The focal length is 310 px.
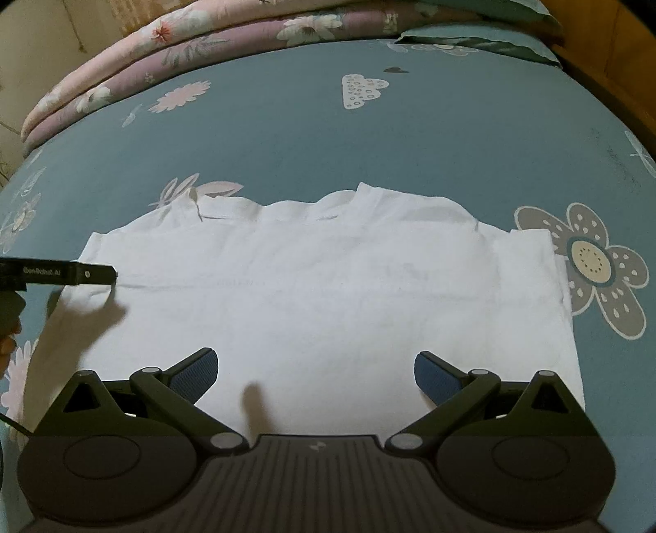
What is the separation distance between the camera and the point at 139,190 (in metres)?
0.317

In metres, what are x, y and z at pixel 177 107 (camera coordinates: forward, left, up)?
(0.454, 0.284, 0.332)

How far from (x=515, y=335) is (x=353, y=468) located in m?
0.164

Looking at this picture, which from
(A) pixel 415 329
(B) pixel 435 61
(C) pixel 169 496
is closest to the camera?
(C) pixel 169 496

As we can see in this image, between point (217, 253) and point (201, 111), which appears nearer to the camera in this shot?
point (217, 253)

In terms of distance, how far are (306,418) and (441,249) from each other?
0.148m

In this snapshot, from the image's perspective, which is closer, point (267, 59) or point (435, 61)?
point (435, 61)

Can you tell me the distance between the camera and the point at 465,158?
0.269 m

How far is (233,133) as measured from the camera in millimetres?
349

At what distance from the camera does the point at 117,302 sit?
0.740 ft

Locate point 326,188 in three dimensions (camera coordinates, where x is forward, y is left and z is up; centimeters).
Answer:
(26.4, 0.2, 8.5)

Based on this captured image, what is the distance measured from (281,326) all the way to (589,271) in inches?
9.83

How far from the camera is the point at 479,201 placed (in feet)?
0.773

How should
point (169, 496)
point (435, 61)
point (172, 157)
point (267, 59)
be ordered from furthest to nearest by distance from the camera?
point (267, 59) → point (435, 61) → point (172, 157) → point (169, 496)

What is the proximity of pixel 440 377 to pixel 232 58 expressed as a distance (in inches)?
31.80

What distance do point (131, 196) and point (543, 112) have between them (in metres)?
0.582

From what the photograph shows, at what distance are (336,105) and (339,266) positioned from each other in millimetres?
260

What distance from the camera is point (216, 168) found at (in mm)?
309

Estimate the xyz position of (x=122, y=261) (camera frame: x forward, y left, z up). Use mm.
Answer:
(252, 202, 22)

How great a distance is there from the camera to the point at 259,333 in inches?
7.72

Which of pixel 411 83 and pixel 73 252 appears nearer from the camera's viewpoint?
pixel 73 252

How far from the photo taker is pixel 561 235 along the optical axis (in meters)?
0.207

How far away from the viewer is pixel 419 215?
0.764 ft
